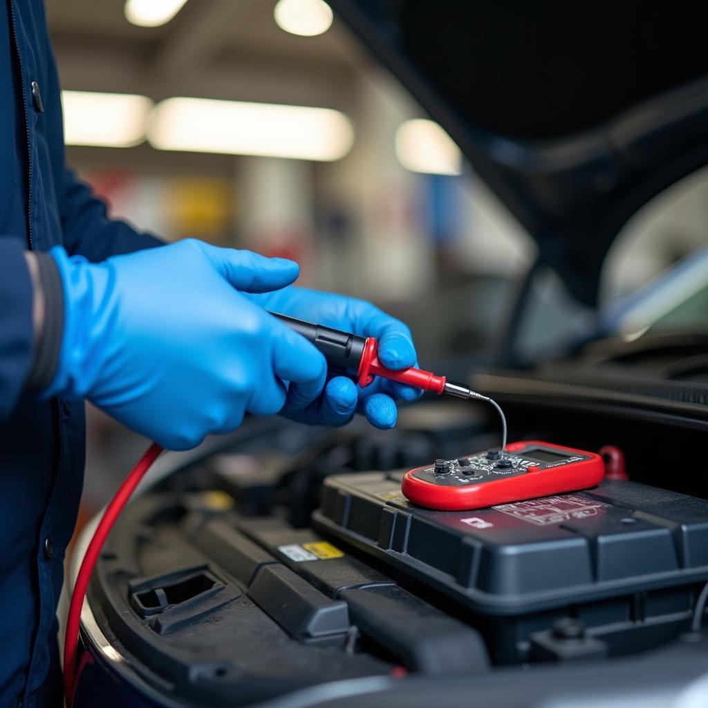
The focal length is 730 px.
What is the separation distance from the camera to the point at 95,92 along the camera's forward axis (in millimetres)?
6316

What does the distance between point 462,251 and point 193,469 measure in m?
7.50

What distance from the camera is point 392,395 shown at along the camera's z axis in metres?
1.03

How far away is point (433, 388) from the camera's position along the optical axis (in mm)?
923

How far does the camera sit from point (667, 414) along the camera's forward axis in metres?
0.91

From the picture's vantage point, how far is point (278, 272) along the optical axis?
897 mm

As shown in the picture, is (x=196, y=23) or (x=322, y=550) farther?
(x=196, y=23)

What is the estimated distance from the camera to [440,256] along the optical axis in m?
8.44

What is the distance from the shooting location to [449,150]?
784 cm

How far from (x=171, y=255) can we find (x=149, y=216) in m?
8.67

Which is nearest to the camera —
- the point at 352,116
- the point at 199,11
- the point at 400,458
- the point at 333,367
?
the point at 333,367

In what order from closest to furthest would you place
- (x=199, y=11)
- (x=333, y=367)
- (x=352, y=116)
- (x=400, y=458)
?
(x=333, y=367)
(x=400, y=458)
(x=199, y=11)
(x=352, y=116)

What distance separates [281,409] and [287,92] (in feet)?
21.6

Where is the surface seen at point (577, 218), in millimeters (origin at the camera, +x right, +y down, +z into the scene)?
(452, -273, 1469)

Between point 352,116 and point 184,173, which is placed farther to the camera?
point 184,173

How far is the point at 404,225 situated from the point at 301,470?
21.7ft

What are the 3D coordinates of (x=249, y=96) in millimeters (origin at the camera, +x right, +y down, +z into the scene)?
(-983, -2432, 6863)

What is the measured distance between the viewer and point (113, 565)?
1.04 meters

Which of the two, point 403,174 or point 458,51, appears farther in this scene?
point 403,174

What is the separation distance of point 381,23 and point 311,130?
266 inches

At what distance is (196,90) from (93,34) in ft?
3.41

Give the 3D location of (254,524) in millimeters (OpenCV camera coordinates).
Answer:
(-151, 259, 1106)

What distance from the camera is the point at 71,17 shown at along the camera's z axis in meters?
5.46
